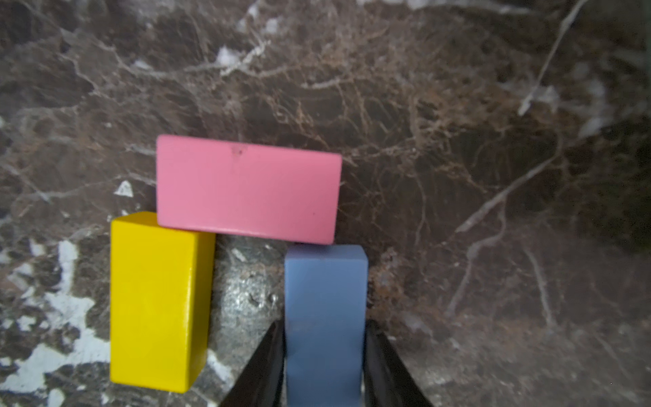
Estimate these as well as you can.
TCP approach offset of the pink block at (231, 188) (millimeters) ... 7
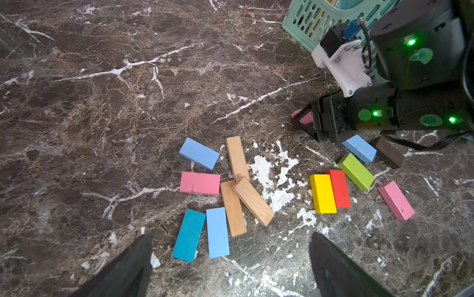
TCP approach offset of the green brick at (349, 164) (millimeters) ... 197
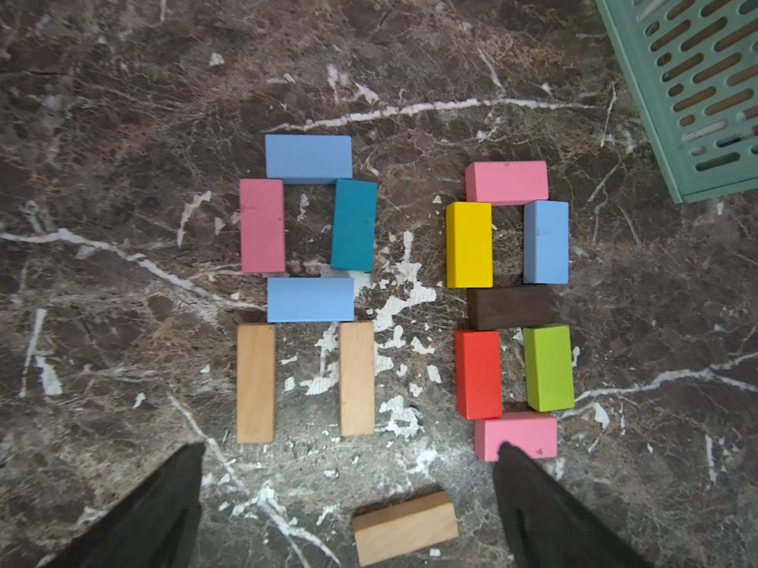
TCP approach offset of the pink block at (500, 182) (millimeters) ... 187
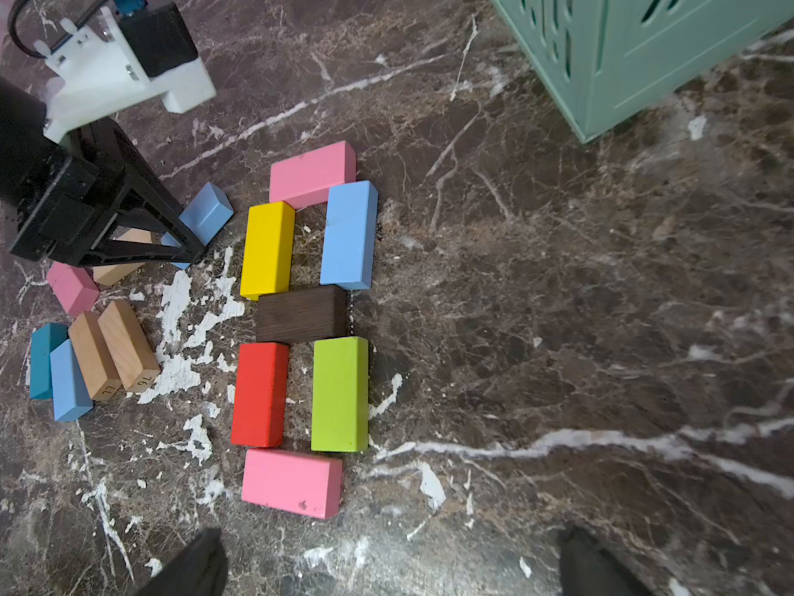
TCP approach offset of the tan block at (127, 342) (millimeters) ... 201
